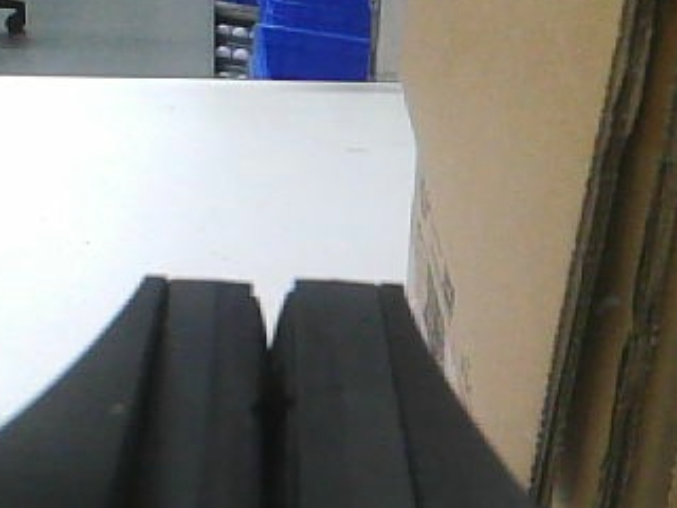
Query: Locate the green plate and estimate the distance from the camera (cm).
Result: No green plate in view
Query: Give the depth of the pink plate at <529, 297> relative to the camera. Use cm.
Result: Not in this picture
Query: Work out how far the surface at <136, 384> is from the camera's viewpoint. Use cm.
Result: 8.9cm
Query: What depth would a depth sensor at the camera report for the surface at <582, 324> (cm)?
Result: 16.2cm
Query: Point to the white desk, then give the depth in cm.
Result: <85, 240>, 55.9cm
